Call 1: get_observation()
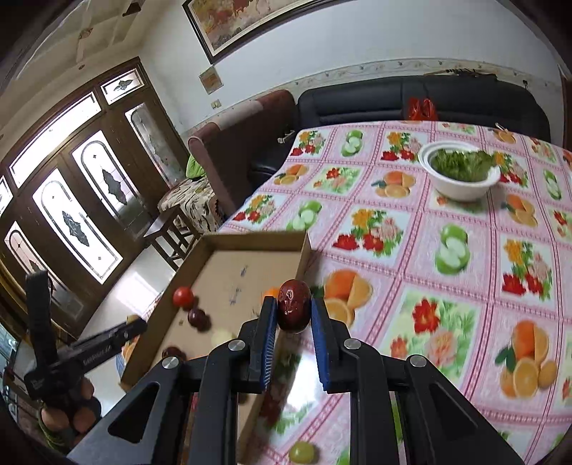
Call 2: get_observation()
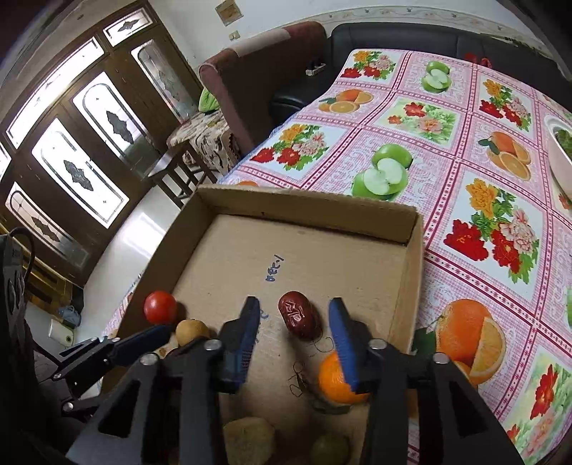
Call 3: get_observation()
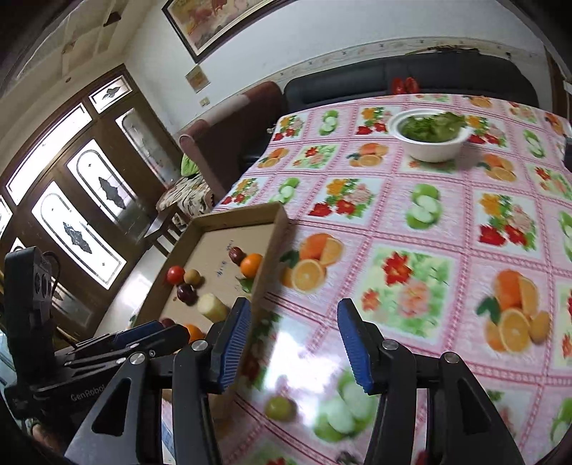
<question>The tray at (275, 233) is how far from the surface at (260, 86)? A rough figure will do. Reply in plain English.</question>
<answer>Measured point to point, the surface at (260, 86) and the tray at (275, 233) are 182 cm apart.</answer>
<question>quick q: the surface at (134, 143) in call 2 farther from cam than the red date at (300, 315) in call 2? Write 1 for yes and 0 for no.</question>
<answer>1</answer>
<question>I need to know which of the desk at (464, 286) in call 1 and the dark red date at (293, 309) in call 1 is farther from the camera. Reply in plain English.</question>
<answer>For the desk at (464, 286) in call 1 versus the dark red date at (293, 309) in call 1, the deeper object is the desk.</answer>
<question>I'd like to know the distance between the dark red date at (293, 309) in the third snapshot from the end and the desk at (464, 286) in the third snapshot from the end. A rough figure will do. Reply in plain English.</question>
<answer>A string stretched from the dark red date at (293, 309) in the third snapshot from the end to the desk at (464, 286) in the third snapshot from the end would measure 22 cm.</answer>
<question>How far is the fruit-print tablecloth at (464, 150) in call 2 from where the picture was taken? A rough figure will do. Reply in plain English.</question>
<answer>The distance from the camera to the fruit-print tablecloth at (464, 150) in call 2 is 17 cm.</answer>
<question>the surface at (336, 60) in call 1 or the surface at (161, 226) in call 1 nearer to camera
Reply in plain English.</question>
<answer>Looking at the surface at (336, 60) in call 1 and the surface at (161, 226) in call 1, the camera sits closer to the surface at (336, 60) in call 1.</answer>
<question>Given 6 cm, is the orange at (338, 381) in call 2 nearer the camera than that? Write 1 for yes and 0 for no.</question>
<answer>0</answer>
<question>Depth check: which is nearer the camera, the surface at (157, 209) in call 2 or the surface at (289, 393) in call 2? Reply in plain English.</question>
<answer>Comparing the surface at (157, 209) in call 2 with the surface at (289, 393) in call 2, the nearer to the camera is the surface at (289, 393) in call 2.</answer>
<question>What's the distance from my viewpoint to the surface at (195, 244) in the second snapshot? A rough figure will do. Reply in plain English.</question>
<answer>Along the camera's viewing axis, the surface at (195, 244) in the second snapshot is 21 cm out.</answer>
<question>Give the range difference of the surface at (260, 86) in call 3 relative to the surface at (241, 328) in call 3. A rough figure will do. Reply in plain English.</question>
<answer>Compared with the surface at (241, 328) in call 3, the surface at (260, 86) in call 3 is farther from the lens by 139 cm.</answer>
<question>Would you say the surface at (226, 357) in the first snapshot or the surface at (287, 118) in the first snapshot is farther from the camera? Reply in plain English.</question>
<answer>Between the surface at (226, 357) in the first snapshot and the surface at (287, 118) in the first snapshot, the object deeper in the scene is the surface at (287, 118) in the first snapshot.</answer>
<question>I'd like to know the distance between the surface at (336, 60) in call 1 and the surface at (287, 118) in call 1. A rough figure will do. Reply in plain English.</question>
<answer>The distance separating the surface at (336, 60) in call 1 and the surface at (287, 118) in call 1 is roughly 65 cm.</answer>
